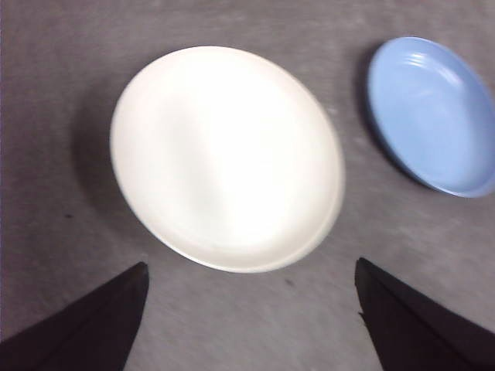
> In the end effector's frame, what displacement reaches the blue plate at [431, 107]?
Right by 21.8 centimetres, up by 0.9 centimetres and forward by 33.4 centimetres.
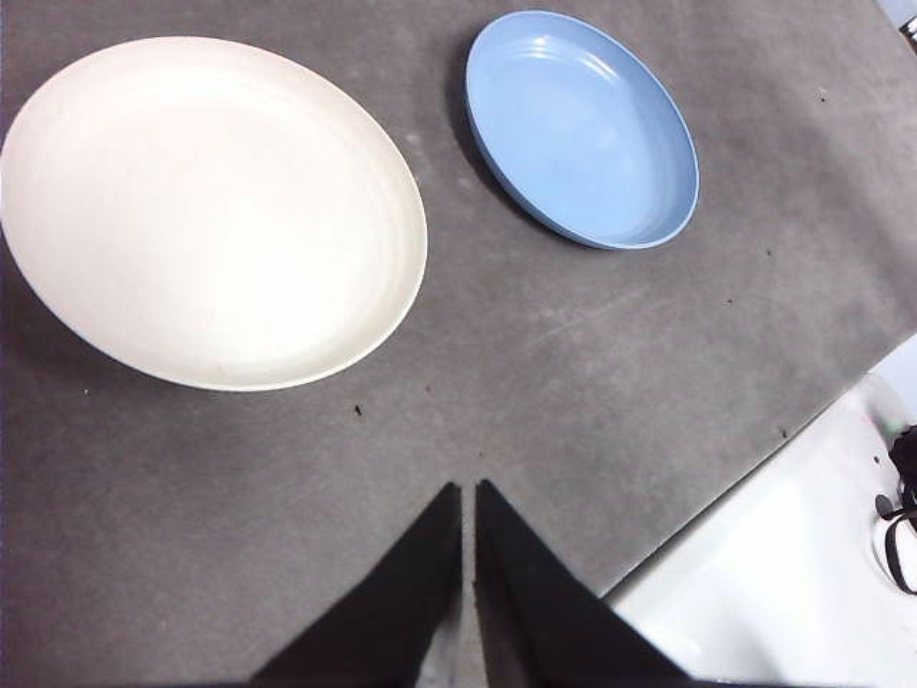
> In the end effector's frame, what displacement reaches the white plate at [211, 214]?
Left by 13.7 centimetres, up by 1.5 centimetres and forward by 24.1 centimetres.
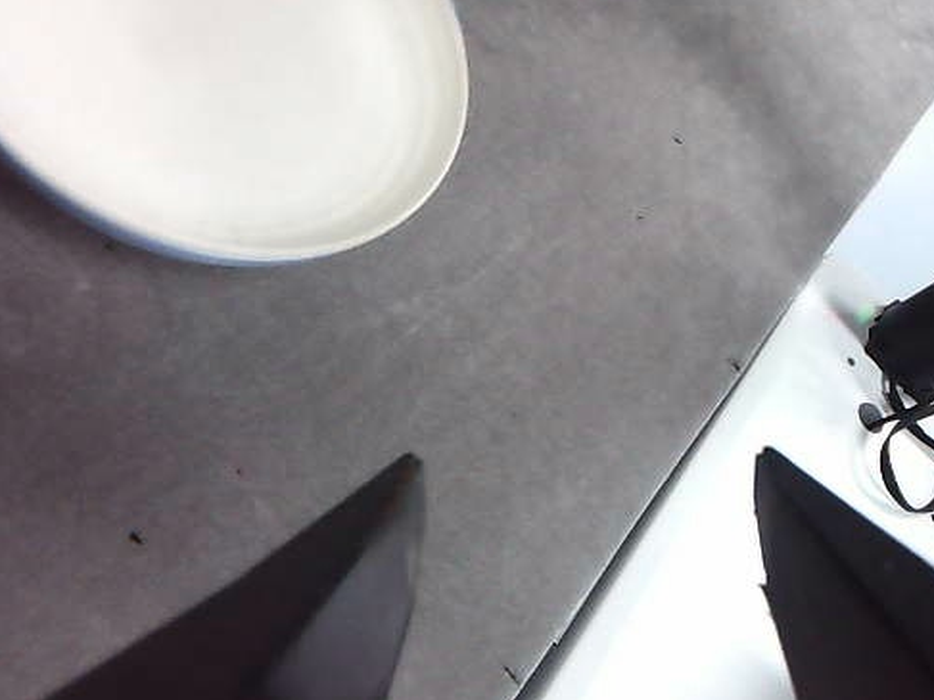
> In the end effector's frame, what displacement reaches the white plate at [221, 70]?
Left by 15.8 centimetres, up by 2.0 centimetres and forward by 27.2 centimetres.
